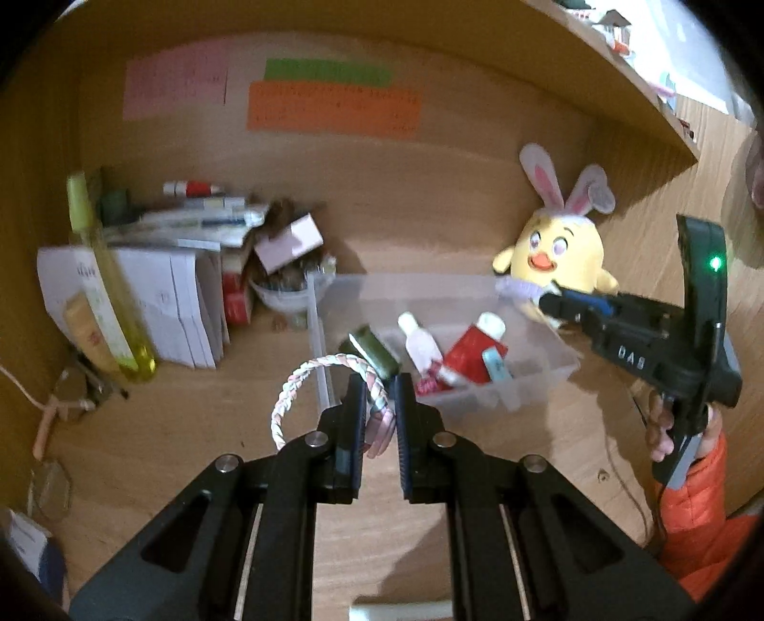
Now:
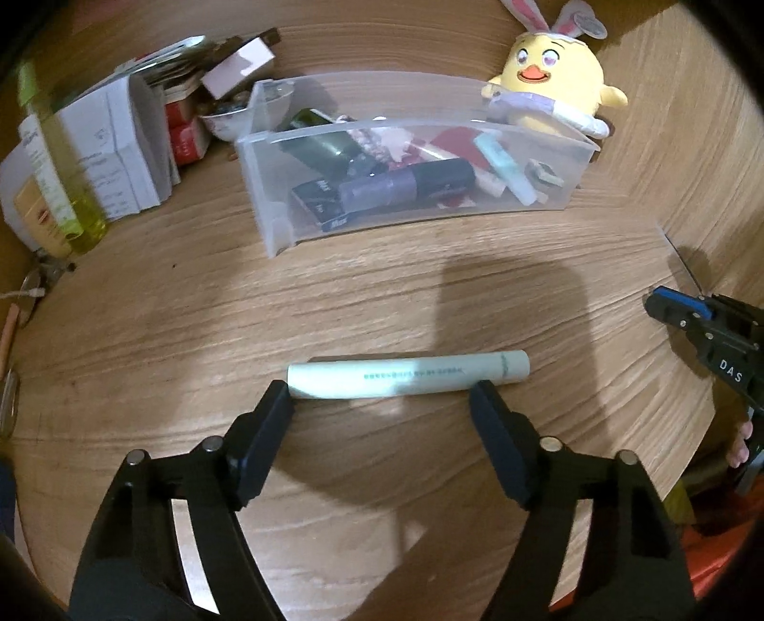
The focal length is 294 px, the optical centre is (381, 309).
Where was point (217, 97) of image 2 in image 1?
[269, 271]
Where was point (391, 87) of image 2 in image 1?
[420, 289]
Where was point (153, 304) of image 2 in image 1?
hidden
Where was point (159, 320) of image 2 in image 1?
hidden
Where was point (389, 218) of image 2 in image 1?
hidden
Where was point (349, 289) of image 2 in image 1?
[382, 490]
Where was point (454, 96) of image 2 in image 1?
[471, 292]
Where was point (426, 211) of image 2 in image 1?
hidden
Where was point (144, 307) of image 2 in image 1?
hidden
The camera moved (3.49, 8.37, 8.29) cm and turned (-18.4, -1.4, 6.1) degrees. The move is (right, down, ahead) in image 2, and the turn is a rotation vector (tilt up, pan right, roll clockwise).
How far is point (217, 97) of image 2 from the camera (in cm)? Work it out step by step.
Same point in image 1: (269, 271)
Lens distortion: too large to triangulate
Depth by eye ≈ 19.8 cm
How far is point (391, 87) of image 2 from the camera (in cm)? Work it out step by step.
Same point in image 1: (420, 289)
Lens distortion: too large to triangulate
Depth by eye ≈ 22.7 cm
